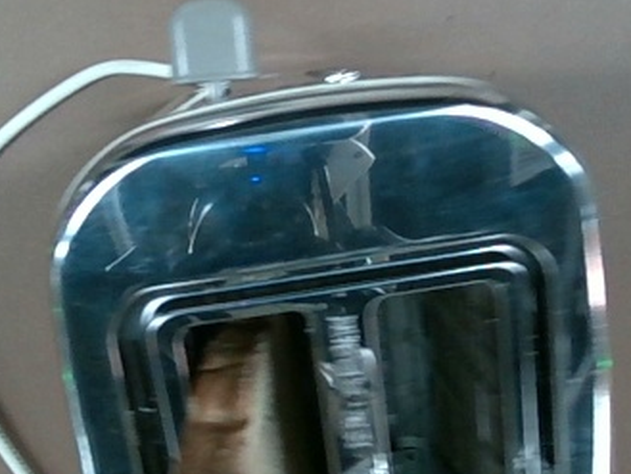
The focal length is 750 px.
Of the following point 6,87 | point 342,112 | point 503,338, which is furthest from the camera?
point 6,87

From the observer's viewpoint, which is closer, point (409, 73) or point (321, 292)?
point (321, 292)

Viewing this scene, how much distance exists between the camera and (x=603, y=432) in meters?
0.219

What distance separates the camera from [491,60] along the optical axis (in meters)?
0.371

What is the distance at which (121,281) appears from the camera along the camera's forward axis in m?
0.191

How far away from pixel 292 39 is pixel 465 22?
0.085 meters

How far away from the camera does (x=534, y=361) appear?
0.687 feet

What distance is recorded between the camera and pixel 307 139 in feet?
0.610

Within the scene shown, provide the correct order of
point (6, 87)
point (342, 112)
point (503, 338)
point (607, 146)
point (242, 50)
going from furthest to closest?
point (607, 146)
point (6, 87)
point (242, 50)
point (503, 338)
point (342, 112)

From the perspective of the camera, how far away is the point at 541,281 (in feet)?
0.664

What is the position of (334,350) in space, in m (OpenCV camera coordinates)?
(0.005, 0.031, 0.202)

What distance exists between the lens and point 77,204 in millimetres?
188

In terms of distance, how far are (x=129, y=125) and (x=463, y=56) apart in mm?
167

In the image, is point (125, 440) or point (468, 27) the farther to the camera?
point (468, 27)

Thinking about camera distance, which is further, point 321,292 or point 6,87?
point 6,87

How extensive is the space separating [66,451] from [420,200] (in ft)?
0.939

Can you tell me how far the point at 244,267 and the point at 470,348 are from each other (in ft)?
0.243

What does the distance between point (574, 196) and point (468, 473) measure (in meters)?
0.096

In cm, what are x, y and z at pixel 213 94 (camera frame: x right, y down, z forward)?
(-3.2, -4.5, 23.6)

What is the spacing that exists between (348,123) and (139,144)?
0.174 ft

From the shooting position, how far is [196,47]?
233mm

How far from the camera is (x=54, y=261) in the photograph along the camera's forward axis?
19.0 cm

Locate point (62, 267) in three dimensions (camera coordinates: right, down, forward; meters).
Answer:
(-0.065, 0.008, 0.190)
